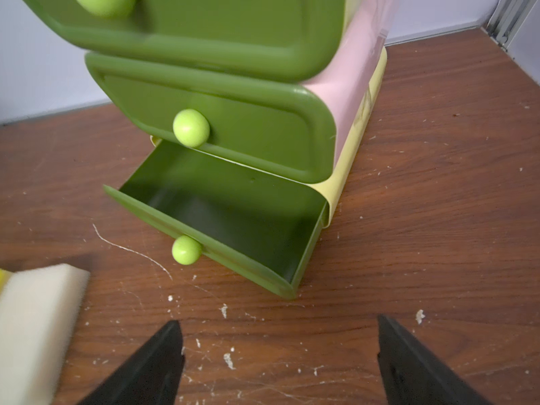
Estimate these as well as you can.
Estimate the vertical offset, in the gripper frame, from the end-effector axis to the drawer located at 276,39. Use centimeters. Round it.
The up/down move of the end effector in its own frame that lines it up with the drawer located at 276,39 is 10 cm up.
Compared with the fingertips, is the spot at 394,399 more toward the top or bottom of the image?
The spot at 394,399 is nearer the bottom of the image than the fingertips.
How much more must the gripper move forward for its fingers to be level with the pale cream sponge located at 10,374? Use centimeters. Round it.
5 cm or so.
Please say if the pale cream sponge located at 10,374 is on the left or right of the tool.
Left.
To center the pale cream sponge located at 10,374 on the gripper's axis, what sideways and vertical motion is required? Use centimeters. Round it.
Go 22 cm to the left and 12 cm down.
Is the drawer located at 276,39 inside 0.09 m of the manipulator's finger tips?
Nope
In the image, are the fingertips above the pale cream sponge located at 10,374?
Yep.
